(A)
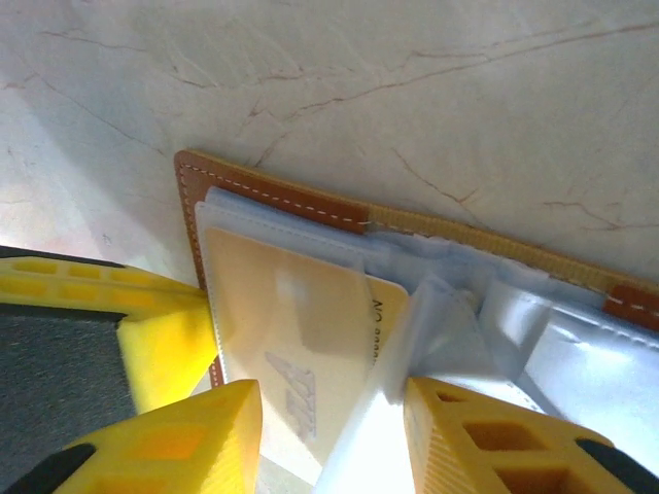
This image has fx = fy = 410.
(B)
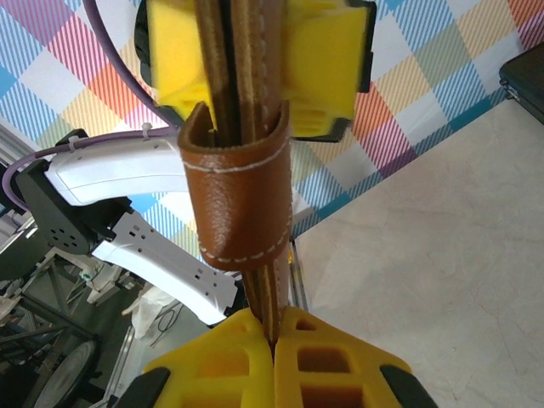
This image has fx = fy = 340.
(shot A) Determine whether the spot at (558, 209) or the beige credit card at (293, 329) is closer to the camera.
the spot at (558, 209)
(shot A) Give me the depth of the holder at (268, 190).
92 millimetres
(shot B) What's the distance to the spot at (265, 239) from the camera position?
63 millimetres
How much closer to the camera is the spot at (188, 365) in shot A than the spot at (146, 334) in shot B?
791 millimetres
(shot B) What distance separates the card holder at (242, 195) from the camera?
57 millimetres
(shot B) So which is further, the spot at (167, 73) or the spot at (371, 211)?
the spot at (371, 211)
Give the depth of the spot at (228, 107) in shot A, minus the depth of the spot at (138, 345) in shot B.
-800 millimetres
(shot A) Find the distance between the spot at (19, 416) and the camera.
86 millimetres
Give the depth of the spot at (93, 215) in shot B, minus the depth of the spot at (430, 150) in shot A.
322 millimetres
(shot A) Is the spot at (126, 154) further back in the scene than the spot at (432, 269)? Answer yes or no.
yes
